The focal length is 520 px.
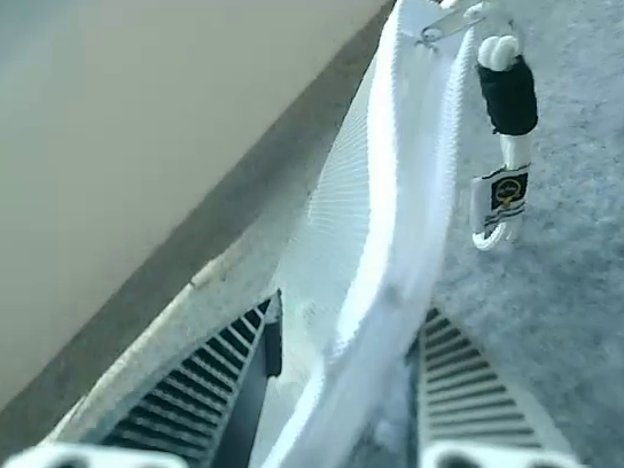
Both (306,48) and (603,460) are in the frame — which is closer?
(603,460)

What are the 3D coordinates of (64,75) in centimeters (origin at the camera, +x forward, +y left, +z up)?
(41.6, 20.1, 12.9)

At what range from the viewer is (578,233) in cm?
24.6

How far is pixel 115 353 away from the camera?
39.9cm

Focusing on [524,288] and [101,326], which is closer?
[524,288]

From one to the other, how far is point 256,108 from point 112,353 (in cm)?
26.4

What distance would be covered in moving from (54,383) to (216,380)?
15.25 inches

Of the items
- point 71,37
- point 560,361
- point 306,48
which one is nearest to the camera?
point 560,361

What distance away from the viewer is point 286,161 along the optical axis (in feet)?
1.459

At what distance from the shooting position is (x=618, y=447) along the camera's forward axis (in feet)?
0.608

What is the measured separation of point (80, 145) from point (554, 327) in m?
0.386

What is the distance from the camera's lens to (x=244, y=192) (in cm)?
45.2

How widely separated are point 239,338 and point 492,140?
25.4 cm

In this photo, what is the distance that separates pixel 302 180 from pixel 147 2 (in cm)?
20.3

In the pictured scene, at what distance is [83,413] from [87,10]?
312 millimetres

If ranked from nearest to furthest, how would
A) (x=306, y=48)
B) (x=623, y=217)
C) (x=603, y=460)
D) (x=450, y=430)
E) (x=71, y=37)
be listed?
(x=450, y=430) < (x=603, y=460) < (x=623, y=217) < (x=71, y=37) < (x=306, y=48)

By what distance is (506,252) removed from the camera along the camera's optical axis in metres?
0.261

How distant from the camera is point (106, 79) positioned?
0.434 metres

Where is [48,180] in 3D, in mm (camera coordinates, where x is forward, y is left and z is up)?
(433, 222, 45)

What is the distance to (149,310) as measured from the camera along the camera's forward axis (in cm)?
41.2

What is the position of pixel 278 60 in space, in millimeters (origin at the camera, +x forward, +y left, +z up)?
(510, 33, 172)

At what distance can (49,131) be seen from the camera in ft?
1.383

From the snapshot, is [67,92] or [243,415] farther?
[67,92]
